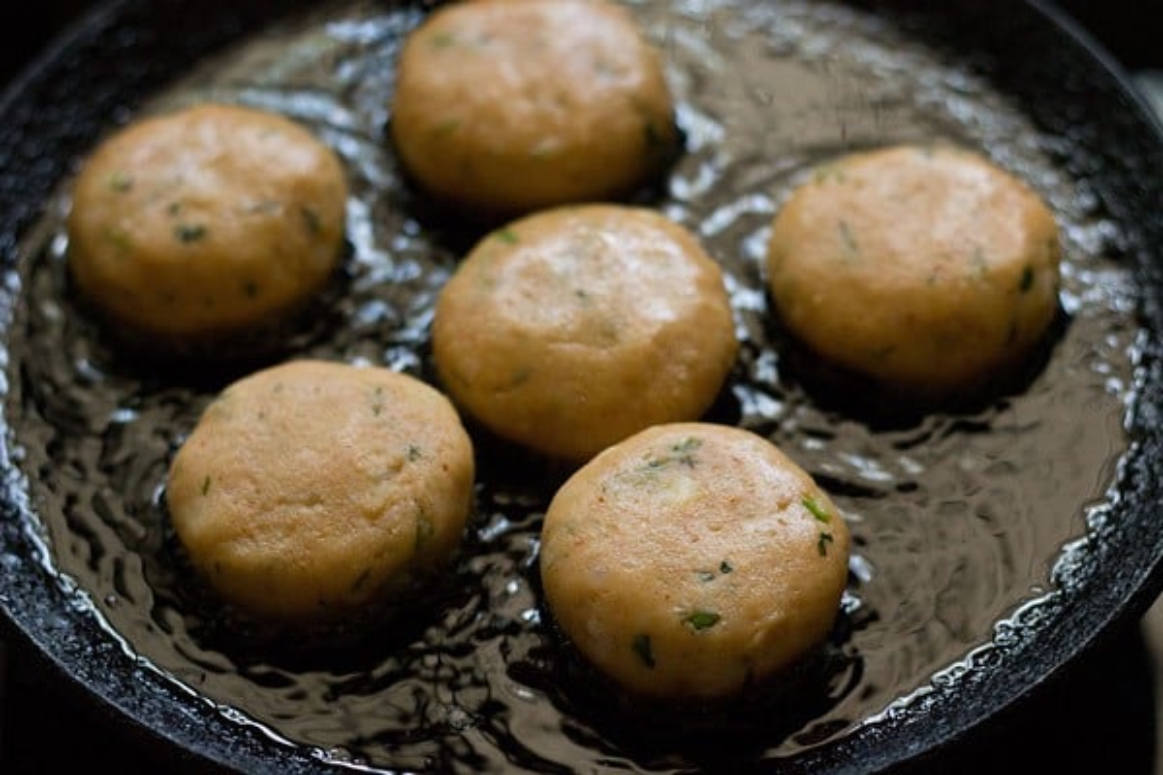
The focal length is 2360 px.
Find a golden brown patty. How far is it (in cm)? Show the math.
Position in the image: (692, 558)
Edges: (541, 558), (848, 558)
Size in pixels = 848 - 541 = 307 px
True size ≈ 5.9 cm
Distance from the camera = focal length * true size / size in pixels = 2360 * 5.9 / 307 = 45.4 cm
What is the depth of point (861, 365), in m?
0.500
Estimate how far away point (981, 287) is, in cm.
49.4
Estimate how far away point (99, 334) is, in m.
0.521
